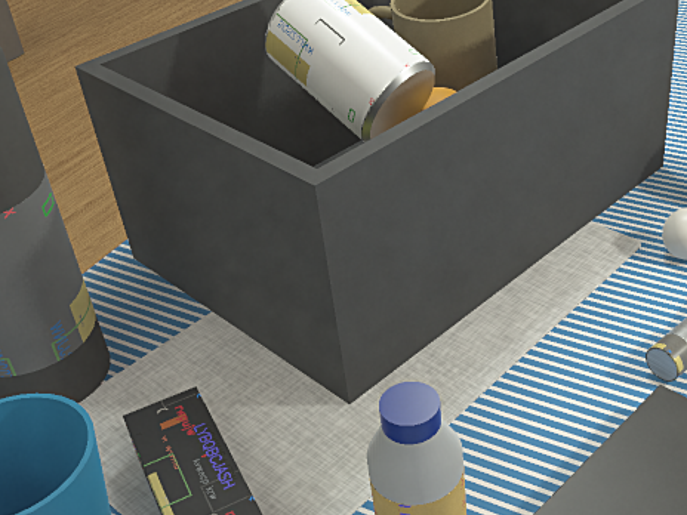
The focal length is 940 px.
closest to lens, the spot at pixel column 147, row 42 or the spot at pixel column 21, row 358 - The spot at pixel column 21, row 358.
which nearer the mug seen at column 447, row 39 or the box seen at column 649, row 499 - The box.
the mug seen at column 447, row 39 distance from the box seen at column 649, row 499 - 38.3 cm.
